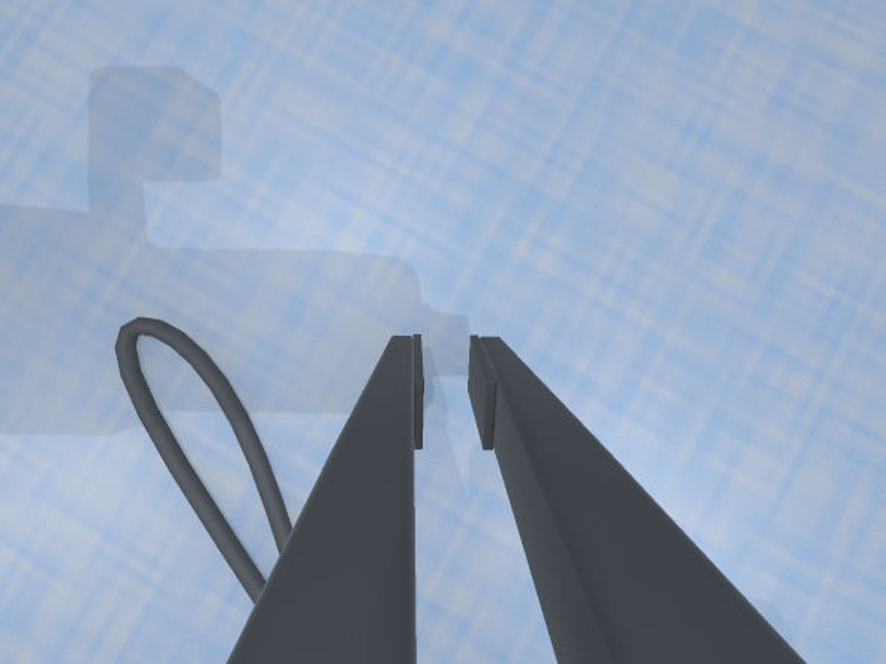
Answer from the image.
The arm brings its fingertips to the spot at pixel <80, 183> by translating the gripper 11 centimetres left, 5 centimetres up and 3 centimetres forward.
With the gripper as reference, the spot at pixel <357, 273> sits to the left.
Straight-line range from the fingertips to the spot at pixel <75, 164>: 13 centimetres.
